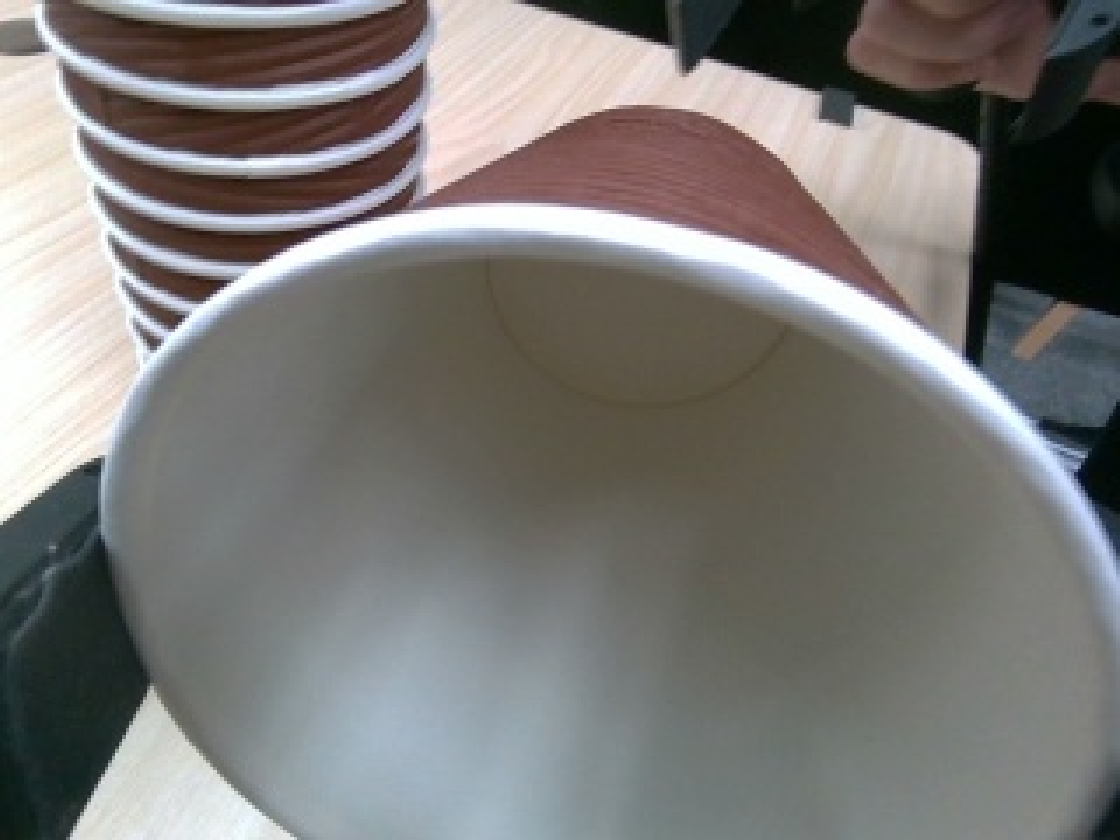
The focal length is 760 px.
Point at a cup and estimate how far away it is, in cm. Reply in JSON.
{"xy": [631, 526], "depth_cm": 12.0}
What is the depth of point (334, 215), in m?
0.176
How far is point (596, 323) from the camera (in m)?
0.153
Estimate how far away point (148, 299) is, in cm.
19.6
